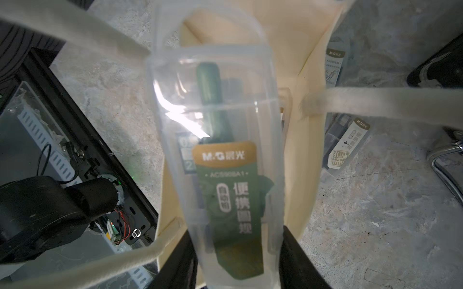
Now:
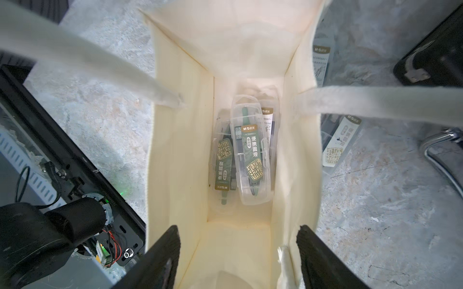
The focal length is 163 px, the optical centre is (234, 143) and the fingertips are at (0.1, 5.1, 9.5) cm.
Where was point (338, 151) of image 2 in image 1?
[344, 154]
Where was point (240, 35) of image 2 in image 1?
[259, 34]
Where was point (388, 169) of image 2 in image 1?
[393, 177]
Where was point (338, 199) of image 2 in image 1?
[341, 201]
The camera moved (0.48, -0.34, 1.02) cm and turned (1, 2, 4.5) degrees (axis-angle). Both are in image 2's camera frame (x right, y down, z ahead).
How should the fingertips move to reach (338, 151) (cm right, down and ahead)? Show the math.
In image 1: (344, 154)
Lens distortion: small
With the camera's turn undone = (344, 154) rotated by (-1, -2, -4.5) degrees = (337, 148)
Disparity in y = 148 − 151 = -3 px, too small to triangulate
Depth ≈ 23.7 cm
Right of the camera = (x − centre x) × depth ÷ focal length = (338 − 234) × 23.7 ÷ 163 = 15.1 cm
Down from the camera = (y − centre y) × depth ÷ focal length = (151 − 143) × 23.7 ÷ 163 = 1.2 cm
From the fingertips = (right, down, depth) − fingertips = (15.1, 1.2, 23.7) − (0.1, 5.1, 9.5) = (15.0, -3.9, 14.2) cm
If I closed now, would that point be between the fingertips? no
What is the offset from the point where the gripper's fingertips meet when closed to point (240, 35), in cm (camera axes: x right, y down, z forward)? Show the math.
In image 1: (259, 34)
Lens distortion: small
With the camera's turn undone = (259, 34) rotated by (-1, -2, -4.5) degrees = (245, 37)
Disparity in x = 245 − 240 = 5 px, too small to triangulate
Depth ≈ 12.7 cm
Right of the camera ≈ 0.4 cm
Down from the camera ≈ -7.9 cm
From the fingertips = (right, down, depth) − fingertips = (0.4, -7.9, 12.7) − (0.1, 5.1, 9.5) = (0.3, -13.0, 3.2) cm
If I closed now, would that point be between the fingertips? no
